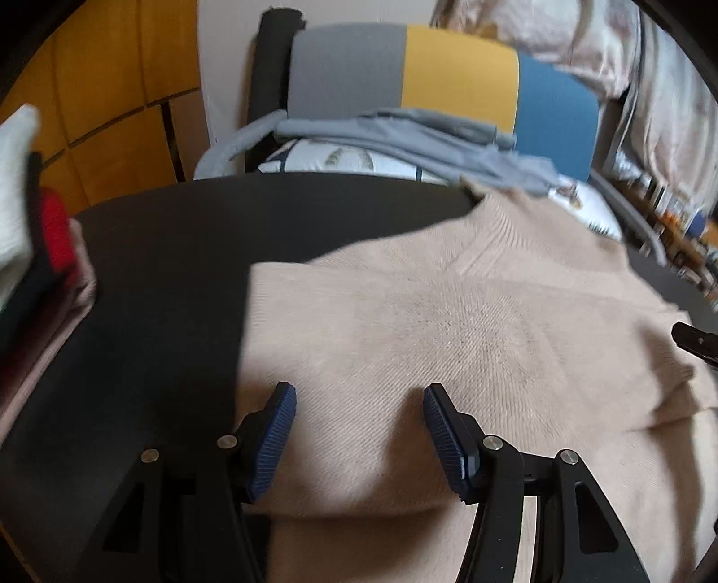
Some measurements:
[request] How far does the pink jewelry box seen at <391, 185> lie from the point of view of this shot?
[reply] This image doesn't seem to have a pink jewelry box in it.
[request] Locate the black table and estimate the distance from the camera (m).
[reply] <171, 251>, 0.224 m
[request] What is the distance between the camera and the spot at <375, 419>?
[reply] 0.117 m
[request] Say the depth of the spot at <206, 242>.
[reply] 0.231 m
